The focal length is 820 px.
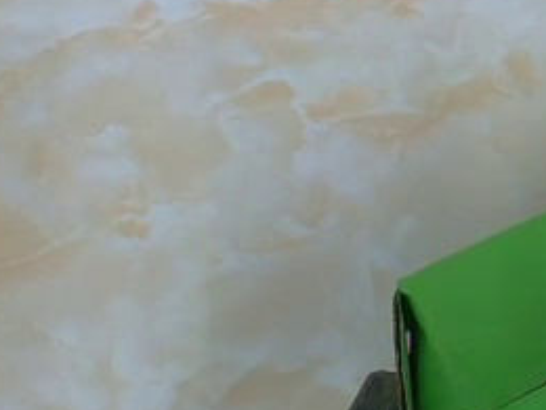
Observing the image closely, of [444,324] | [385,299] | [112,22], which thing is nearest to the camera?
[444,324]

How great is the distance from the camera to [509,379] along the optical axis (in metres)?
0.104

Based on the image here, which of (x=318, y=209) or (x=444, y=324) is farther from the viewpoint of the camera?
(x=318, y=209)

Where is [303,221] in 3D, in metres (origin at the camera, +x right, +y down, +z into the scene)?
(0.008, 0.004, 0.197)

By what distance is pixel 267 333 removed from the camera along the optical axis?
0.190 m

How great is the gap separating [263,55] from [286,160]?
0.089 feet

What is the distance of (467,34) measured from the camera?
20.9 cm

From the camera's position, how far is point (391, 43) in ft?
0.684

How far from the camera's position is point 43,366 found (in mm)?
189

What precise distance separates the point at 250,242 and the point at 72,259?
0.131 ft

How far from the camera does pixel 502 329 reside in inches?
4.23

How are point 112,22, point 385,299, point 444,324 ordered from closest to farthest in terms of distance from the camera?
1. point 444,324
2. point 385,299
3. point 112,22

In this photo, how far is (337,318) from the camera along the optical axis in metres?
0.190

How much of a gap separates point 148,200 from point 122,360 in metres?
0.037

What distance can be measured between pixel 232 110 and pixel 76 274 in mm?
53

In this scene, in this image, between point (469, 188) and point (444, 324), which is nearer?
point (444, 324)

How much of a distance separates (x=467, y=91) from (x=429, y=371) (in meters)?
0.112

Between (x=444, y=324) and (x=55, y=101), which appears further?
(x=55, y=101)

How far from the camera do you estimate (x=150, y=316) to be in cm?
19.2

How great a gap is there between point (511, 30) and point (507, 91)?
1.7cm

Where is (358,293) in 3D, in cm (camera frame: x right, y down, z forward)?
(2.0, 2.1, 19.2)

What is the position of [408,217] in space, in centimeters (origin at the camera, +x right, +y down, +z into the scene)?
(3.3, 0.3, 19.6)

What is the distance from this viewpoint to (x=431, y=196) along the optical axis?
19.8cm
